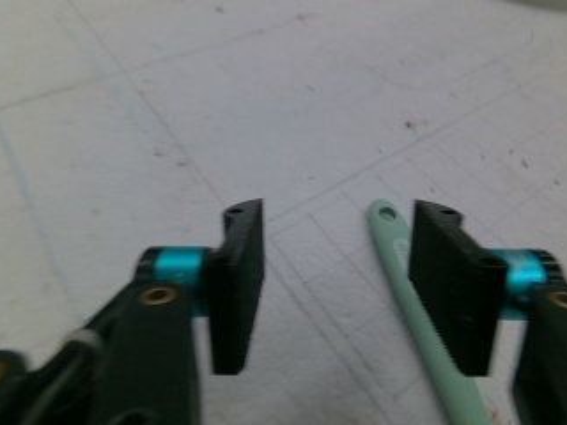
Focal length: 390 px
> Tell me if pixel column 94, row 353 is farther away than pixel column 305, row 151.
no
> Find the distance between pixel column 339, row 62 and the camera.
22.8 centimeters
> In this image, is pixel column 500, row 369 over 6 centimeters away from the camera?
yes
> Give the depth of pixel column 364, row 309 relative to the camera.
13.6 centimeters
